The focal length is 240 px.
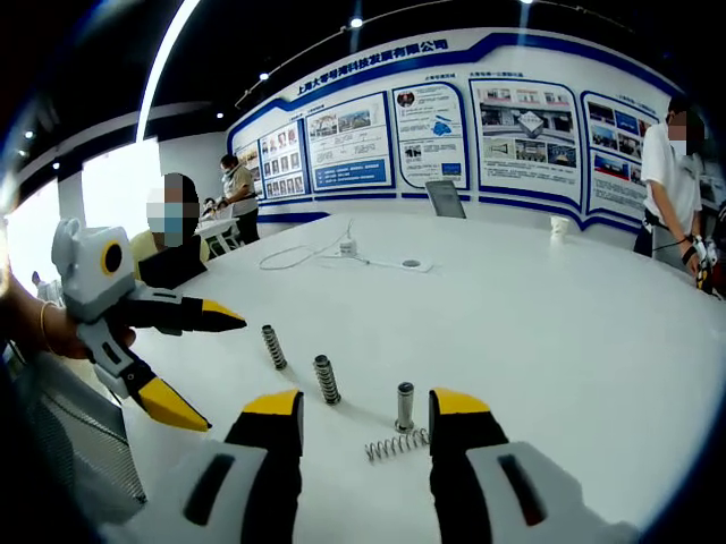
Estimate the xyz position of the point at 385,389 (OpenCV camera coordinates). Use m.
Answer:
(0.018, 0.111, 0.224)

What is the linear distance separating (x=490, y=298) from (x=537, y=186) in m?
1.857

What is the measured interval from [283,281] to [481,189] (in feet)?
6.395

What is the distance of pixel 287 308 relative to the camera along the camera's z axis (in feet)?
1.282

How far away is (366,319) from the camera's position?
34.7cm

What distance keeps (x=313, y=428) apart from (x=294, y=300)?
10.39 inches

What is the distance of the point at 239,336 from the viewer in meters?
0.323

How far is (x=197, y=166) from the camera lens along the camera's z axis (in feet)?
10.884

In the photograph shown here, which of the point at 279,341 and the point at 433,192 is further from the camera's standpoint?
the point at 433,192

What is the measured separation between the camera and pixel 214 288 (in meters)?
0.503

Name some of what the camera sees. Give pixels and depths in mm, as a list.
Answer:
- loose spring (396, 445): 163 mm
- table (261, 297): 437 mm

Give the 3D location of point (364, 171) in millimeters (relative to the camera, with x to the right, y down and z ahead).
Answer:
(-28, -1181, 2409)

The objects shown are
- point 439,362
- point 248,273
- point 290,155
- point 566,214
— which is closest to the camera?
point 439,362

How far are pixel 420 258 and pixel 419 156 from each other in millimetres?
1872

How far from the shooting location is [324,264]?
0.573 meters

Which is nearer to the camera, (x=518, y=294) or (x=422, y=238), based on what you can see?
(x=518, y=294)

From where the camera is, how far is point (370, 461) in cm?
15.1

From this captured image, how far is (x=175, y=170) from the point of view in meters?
2.956
